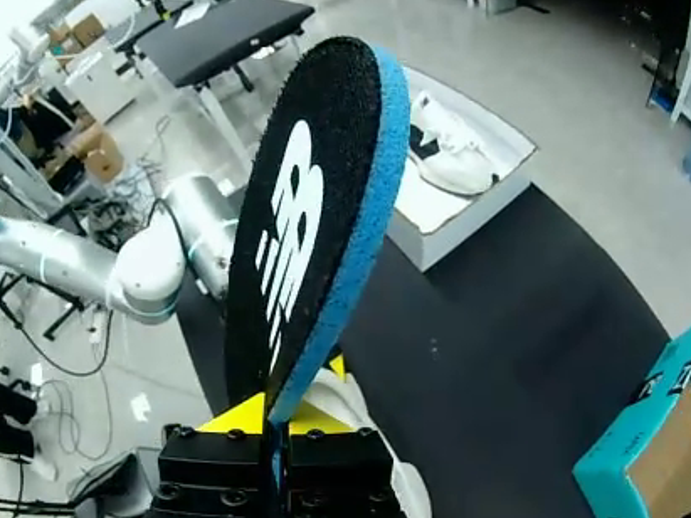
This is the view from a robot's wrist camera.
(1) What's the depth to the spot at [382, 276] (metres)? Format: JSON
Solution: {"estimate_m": 0.581}
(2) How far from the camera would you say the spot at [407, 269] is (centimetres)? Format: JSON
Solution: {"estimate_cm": 57.8}
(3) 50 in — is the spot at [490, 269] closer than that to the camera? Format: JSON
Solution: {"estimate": true}
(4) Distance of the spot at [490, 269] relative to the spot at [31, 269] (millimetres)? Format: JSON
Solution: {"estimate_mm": 767}
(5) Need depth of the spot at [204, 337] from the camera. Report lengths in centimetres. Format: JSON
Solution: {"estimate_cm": 58.5}
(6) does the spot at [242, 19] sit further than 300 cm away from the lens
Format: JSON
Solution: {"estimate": false}
